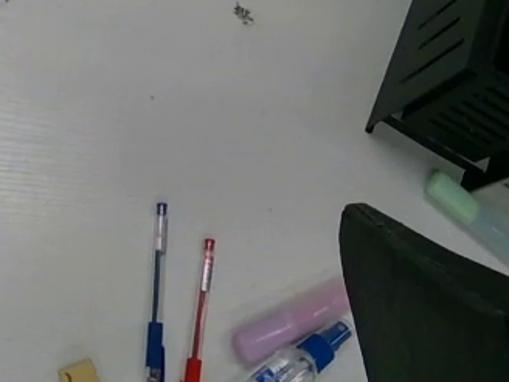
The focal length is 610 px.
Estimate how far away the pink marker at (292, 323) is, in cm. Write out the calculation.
Physical size ≈ 2.7 cm
Opposite edges: (281, 304), (300, 338)
Apparent size = sqrt((300 - 281)^2 + (338 - 304)^2) = 39 px
Depth = focal length * physical size / apparent size = 610 * 2.7 / 39 = 42.2 cm
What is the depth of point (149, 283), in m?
0.421
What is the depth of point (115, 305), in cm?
41.0
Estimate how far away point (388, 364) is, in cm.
11.4
